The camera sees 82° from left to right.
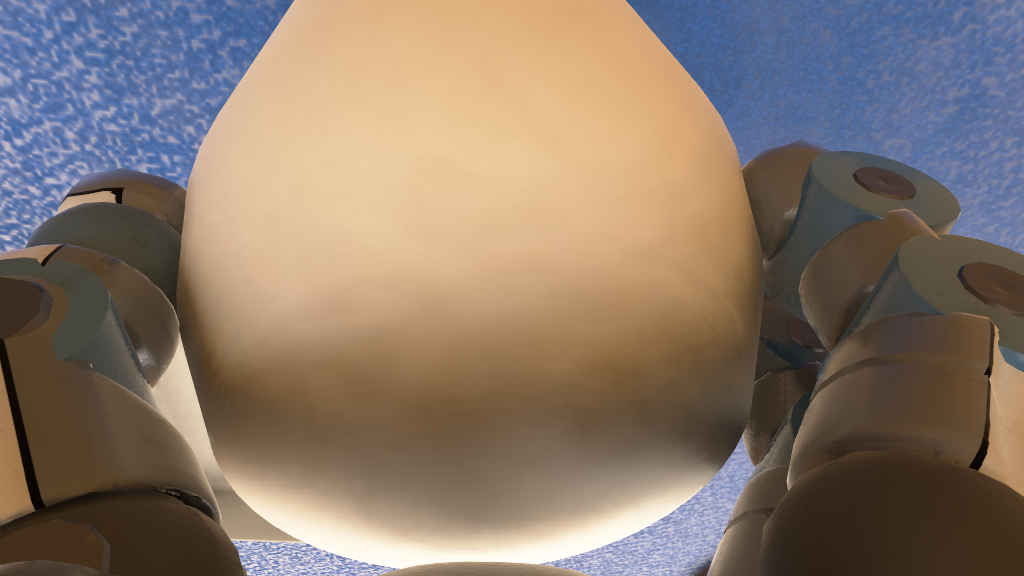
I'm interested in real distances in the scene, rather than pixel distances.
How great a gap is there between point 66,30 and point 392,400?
1.002 ft

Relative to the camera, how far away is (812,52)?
27.9 centimetres

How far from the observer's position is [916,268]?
71mm

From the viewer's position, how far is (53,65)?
28.3 cm

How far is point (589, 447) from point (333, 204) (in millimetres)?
46

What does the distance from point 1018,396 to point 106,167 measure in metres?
0.381

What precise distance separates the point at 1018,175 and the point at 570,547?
1.166 feet

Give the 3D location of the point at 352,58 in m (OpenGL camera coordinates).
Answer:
(-0.021, 0.031, -0.079)

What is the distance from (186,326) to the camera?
0.087 metres

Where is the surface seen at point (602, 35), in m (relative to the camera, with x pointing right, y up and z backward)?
(0.013, 0.037, -0.086)

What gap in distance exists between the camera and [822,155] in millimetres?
94

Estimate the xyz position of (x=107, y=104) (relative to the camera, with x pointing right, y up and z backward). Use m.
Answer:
(-0.202, 0.091, -0.296)

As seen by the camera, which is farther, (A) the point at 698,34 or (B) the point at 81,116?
(B) the point at 81,116

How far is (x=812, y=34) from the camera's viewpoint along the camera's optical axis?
0.900 feet

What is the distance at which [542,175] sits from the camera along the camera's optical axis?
0.069m

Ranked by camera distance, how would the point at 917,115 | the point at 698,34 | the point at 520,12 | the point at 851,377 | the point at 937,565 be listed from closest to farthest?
the point at 937,565 < the point at 851,377 < the point at 520,12 < the point at 698,34 < the point at 917,115

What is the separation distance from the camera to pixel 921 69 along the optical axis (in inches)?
11.21

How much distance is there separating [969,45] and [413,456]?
331mm

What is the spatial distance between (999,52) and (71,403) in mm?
372

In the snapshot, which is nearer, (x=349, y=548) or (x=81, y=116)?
(x=349, y=548)

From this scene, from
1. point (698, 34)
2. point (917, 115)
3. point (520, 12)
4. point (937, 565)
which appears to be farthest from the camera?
point (917, 115)

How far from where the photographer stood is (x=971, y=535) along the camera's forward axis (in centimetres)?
4.5
